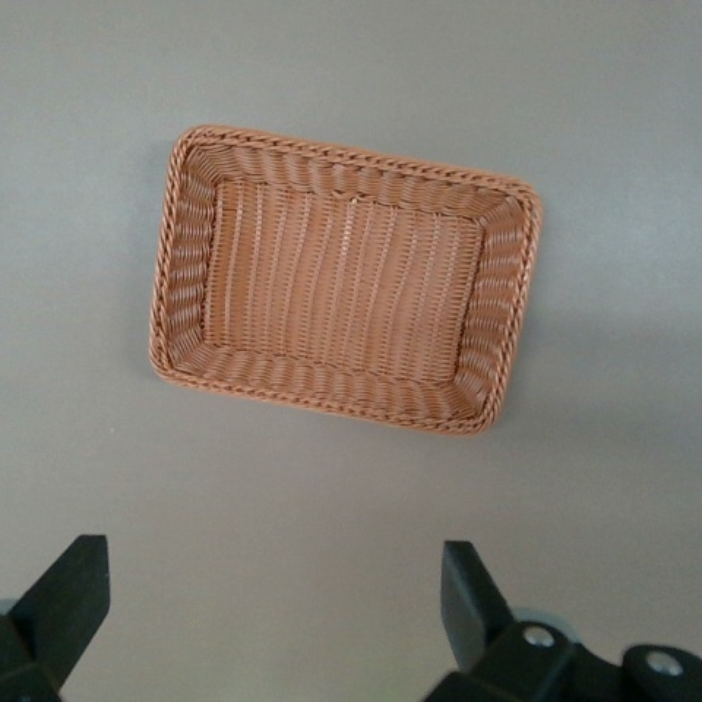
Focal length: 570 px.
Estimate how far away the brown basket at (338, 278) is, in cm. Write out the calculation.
True size ≈ 34.3 cm
Edge pixels: (160, 247), (521, 313)
Apparent size = √((521 − 160)² + (313 − 247)²) = 367 px
Depth = focal length × true size / apparent size = 570 × 34.3 / 367 = 53.3 cm
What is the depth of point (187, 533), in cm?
64.7
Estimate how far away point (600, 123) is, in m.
0.556
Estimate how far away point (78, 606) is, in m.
0.132
